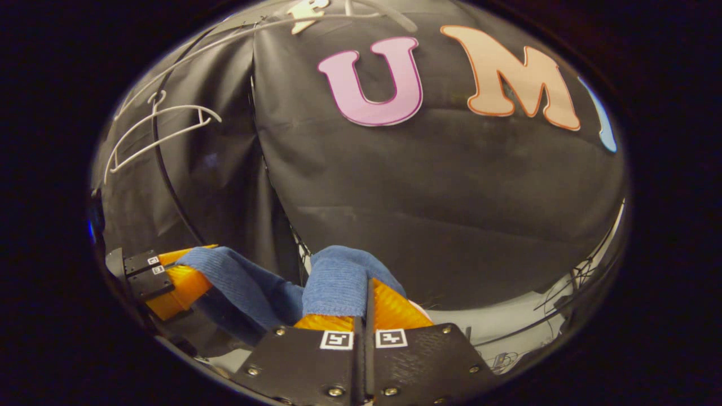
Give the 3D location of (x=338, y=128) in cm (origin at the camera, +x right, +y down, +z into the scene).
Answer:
(-6.6, -25.1, 46.3)

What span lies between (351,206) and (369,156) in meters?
0.185

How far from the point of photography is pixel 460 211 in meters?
0.428

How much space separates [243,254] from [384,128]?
70.0cm

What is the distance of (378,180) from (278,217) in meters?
0.448

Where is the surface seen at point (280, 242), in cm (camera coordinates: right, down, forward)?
(-33.5, 16.1, 67.8)

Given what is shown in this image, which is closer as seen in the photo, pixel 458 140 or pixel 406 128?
pixel 458 140

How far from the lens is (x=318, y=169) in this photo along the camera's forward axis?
551 millimetres

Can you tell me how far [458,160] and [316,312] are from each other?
428mm

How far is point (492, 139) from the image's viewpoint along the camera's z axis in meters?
0.303

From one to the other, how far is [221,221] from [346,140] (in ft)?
1.758

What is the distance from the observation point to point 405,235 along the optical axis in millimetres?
530

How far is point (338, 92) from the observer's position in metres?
0.402

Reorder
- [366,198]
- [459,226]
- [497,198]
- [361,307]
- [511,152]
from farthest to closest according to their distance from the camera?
[366,198], [459,226], [497,198], [511,152], [361,307]

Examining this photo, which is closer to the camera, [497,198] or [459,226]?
[497,198]

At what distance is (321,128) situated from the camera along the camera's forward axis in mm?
482

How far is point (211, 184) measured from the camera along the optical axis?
17.61 inches

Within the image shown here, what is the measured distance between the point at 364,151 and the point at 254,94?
555mm

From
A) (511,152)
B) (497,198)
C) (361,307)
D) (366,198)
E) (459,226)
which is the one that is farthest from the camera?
(366,198)

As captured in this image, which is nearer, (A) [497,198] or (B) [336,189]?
(A) [497,198]

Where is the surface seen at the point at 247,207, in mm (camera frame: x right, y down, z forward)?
(-436, 1, 593)

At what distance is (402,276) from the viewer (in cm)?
62.5

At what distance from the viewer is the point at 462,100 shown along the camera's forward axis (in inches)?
11.13
